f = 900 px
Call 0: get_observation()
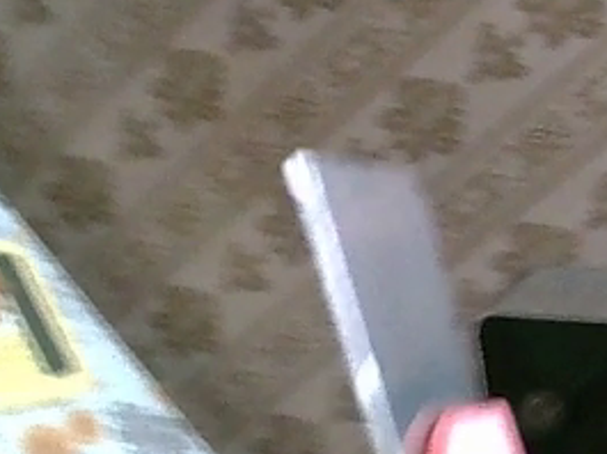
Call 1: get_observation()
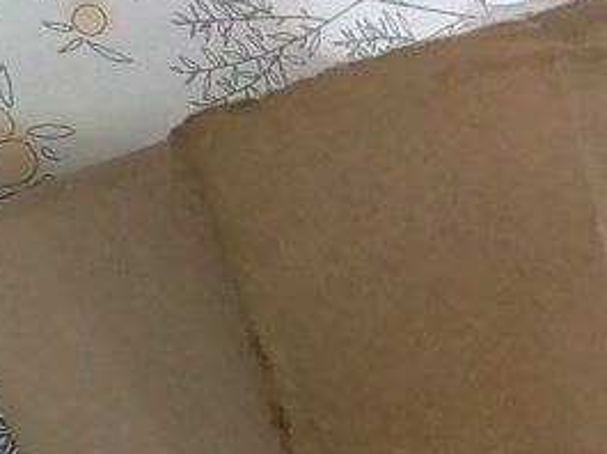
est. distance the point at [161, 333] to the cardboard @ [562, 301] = 4.3 cm
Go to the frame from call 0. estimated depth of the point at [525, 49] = 65.3 cm
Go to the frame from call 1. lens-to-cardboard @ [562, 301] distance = 9.1 cm
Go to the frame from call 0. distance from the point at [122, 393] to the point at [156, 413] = 3.2 cm
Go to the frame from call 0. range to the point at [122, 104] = 77.0 cm
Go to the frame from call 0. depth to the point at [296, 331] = 75.0 cm
